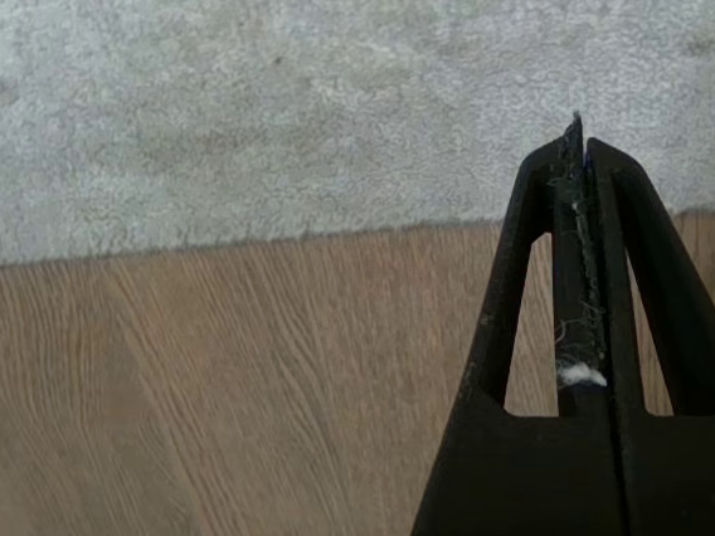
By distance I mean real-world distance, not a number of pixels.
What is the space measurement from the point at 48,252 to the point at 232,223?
0.124m

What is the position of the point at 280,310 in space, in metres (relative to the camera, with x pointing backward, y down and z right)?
(-0.551, 0.028, -0.047)

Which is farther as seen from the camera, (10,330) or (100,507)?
(100,507)

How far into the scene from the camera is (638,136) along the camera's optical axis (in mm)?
434

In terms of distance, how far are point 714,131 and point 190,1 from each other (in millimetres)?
297

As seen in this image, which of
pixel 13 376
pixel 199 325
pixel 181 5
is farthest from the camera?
pixel 13 376

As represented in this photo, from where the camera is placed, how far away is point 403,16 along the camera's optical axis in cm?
43.6

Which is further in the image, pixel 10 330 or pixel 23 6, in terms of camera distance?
pixel 10 330

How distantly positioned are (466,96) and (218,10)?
142 mm

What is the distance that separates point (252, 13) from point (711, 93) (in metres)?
0.255

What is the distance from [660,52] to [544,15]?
0.066 metres

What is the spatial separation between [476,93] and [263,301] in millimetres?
200

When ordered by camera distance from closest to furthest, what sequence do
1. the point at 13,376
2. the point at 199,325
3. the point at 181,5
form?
1. the point at 181,5
2. the point at 199,325
3. the point at 13,376

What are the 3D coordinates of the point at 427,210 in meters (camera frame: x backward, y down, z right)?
(-0.486, -0.034, 0.043)

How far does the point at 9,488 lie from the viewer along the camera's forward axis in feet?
2.286

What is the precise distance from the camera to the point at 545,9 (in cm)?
41.6

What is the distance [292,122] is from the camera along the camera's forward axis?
18.81 inches

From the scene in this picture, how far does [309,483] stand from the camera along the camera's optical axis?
62.2cm

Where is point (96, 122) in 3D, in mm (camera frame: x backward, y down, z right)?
(-503, -85, -148)

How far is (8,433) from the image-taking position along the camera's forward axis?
0.664 meters

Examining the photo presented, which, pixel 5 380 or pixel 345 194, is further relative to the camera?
pixel 5 380

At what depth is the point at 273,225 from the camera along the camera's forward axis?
1.681ft

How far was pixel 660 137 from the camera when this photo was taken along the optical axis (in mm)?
432
